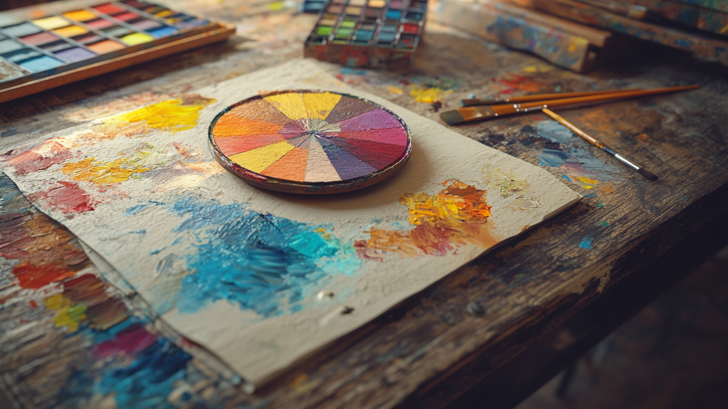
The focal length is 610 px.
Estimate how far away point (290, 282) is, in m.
0.380
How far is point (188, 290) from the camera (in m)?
0.371
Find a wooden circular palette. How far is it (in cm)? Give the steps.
Location: (309, 141)
Endpoints: (209, 138), (409, 144)
Apparent span = sqrt((409 - 209)**2 + (144 - 138)**2) = 200 px
Physical span ~ 15.7 cm
Distance from the camera = focal length * physical span / apparent span = 610 * 15.7 / 200 = 47.9 cm
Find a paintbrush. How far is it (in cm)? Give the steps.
Location: (539, 105)
Endpoints: (440, 118), (697, 87)
Apparent span = sqrt((697 - 440)**2 + (118 - 87)**2) = 259 px
Physical span ~ 23.7 cm
Distance from the camera = focal length * physical span / apparent span = 610 * 23.7 / 259 = 55.8 cm
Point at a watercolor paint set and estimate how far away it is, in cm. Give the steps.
Location: (370, 23)
Endpoints: (305, 44), (427, 6)
Apparent span = sqrt((427 - 305)**2 + (44 - 6)**2) = 128 px
Physical span ~ 14.2 cm
Distance from the camera = focal length * physical span / apparent span = 610 * 14.2 / 128 = 67.7 cm
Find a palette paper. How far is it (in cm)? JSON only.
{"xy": [272, 237], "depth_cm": 41.2}
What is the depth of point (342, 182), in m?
0.437
